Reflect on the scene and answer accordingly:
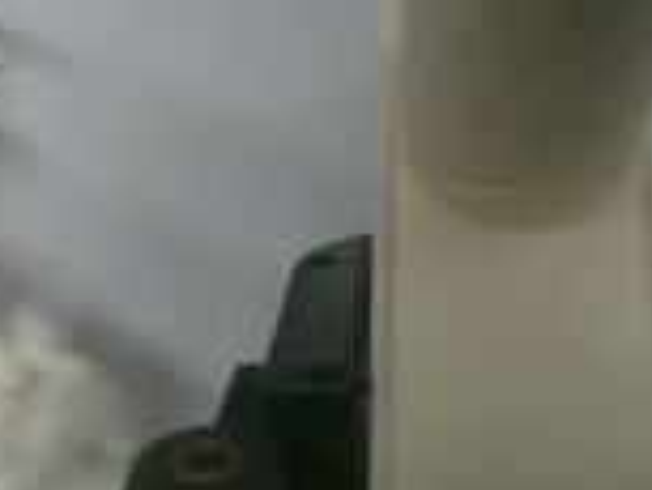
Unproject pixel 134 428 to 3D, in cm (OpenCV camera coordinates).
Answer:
(-3.4, 3.2, 16.6)

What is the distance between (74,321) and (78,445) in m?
0.023

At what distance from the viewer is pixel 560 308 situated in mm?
82

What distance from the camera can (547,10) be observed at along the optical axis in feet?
0.203

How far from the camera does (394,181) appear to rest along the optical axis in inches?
3.54

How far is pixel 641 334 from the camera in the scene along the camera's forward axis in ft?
0.264

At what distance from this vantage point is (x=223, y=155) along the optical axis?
19.2cm

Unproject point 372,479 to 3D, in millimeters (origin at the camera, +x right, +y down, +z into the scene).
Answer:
(4, 20, 78)

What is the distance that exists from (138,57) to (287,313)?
0.124 meters

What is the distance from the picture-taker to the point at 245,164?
19.1 centimetres

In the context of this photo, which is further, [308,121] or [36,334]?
[308,121]

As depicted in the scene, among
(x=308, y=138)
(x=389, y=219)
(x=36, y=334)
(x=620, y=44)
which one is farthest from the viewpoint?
(x=308, y=138)

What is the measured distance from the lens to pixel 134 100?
0.197 metres

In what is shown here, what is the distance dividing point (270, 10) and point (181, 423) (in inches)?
3.74

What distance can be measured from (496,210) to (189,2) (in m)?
0.141

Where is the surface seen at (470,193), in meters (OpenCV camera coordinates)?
(0.014, -0.005, 0.086)

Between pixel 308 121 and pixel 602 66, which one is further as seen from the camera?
pixel 308 121

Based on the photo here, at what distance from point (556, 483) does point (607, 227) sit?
0.081 feet

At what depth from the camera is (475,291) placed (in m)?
0.084

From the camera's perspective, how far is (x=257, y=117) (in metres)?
0.196

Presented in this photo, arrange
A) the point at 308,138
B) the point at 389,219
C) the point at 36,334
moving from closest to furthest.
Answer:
the point at 389,219
the point at 36,334
the point at 308,138

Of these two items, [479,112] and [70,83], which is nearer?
[479,112]
